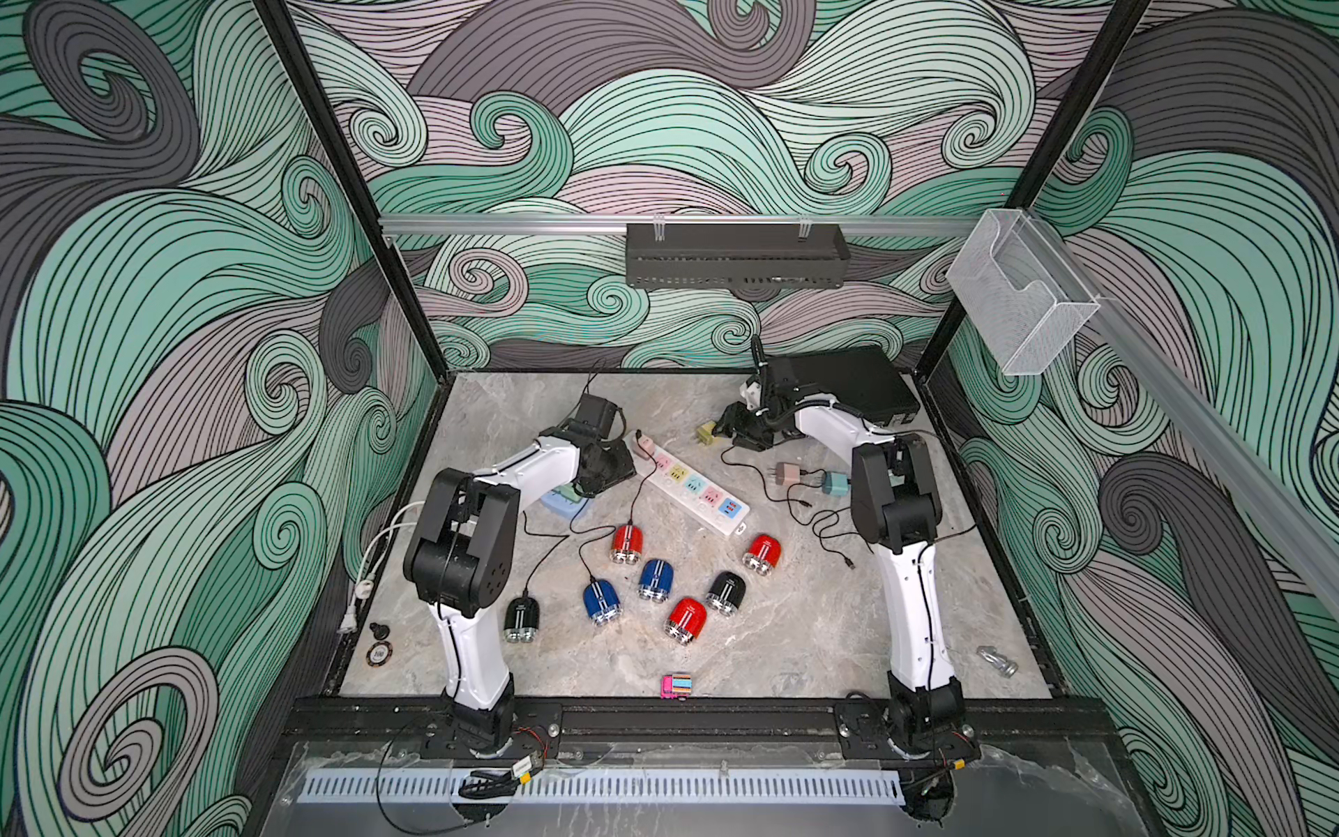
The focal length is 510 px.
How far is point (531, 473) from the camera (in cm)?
60.0
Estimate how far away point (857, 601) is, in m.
0.878
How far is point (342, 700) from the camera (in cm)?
79.0
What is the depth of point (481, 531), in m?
0.513
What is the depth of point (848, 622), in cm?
86.0
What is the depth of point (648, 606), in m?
0.871
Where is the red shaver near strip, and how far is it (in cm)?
(628, 540), 91.9 cm
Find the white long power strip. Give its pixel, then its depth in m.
(685, 490), 0.989 m
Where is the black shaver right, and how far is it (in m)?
(726, 590), 0.860 m
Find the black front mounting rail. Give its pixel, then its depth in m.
(712, 729), 0.762 m
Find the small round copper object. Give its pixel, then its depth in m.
(379, 653), 0.821 m
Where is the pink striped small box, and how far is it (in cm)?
(672, 685), 76.5 cm
